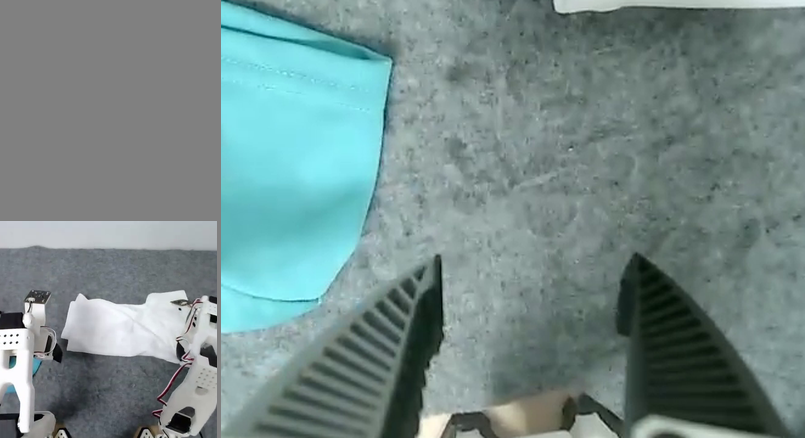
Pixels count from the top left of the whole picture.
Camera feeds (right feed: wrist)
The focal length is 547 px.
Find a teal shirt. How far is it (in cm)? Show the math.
Position in the image: (237, 187)
Edge pixels: (246, 8), (246, 330)
Apparent size = 330 - 8 = 322 px
Actual size: about 11.4 cm
Depth = focal length * actual size / apparent size = 547 * 11.4 / 322 = 19.4 cm
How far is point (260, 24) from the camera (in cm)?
17.9
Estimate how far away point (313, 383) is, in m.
0.088
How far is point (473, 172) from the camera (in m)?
0.205
